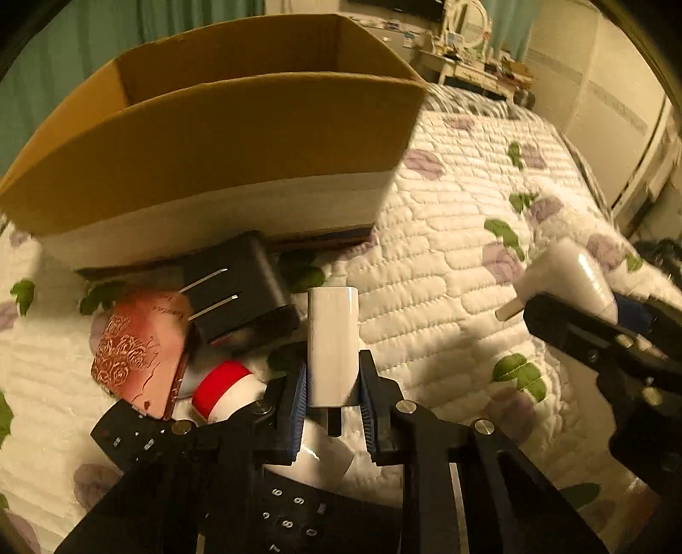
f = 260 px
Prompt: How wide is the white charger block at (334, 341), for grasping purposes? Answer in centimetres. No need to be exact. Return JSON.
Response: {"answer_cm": 2}

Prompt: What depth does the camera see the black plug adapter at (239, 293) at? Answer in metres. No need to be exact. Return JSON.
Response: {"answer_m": 0.10}

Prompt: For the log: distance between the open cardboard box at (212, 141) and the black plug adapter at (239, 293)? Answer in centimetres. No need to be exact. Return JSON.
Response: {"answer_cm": 6}

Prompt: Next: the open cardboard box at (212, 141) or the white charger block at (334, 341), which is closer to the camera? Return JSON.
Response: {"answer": "open cardboard box"}

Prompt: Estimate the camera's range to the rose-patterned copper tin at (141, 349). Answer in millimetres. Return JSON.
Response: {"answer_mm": 106}

